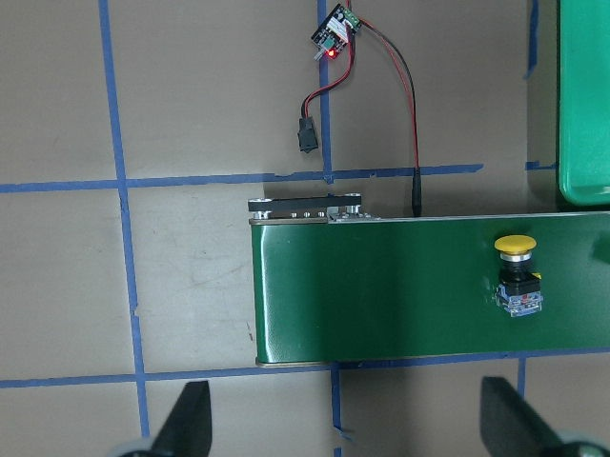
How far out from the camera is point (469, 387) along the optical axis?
1.857ft

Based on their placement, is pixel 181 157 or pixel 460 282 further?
pixel 181 157

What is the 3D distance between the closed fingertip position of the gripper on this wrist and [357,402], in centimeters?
43.7

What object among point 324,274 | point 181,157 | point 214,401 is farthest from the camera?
point 214,401

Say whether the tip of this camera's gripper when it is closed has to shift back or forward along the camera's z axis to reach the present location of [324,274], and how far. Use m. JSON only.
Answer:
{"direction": "forward", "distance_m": 0.302}

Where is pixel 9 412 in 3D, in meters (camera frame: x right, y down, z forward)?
(-0.371, 0.227, 0.545)

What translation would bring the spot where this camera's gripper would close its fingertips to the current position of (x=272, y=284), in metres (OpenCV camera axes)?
(-0.049, -0.001, 0.301)

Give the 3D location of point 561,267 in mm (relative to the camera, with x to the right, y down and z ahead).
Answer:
(272, 39, 473)

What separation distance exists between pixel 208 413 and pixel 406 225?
0.349m

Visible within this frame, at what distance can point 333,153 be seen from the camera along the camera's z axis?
517 mm

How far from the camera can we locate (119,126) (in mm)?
502

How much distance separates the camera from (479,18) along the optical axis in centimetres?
50.2

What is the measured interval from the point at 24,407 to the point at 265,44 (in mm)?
529

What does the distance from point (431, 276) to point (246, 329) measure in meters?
0.231

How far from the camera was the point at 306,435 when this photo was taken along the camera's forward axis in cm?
56.6

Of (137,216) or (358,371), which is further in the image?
(358,371)

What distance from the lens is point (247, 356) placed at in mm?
548

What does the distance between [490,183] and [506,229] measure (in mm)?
86

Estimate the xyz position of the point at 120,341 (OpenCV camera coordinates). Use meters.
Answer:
(-0.228, 0.136, 0.538)

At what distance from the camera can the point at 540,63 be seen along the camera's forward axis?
510mm

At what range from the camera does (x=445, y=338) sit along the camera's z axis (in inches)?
18.79

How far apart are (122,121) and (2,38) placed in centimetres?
15.5

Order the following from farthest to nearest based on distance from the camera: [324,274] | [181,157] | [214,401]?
[214,401]
[181,157]
[324,274]

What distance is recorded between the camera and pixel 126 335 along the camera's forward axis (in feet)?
1.764

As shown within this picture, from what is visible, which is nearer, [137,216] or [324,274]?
[324,274]

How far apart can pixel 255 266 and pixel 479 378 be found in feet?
1.084

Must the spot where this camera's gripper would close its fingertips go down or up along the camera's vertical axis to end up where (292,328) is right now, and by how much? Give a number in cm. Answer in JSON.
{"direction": "down", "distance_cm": 4.7}
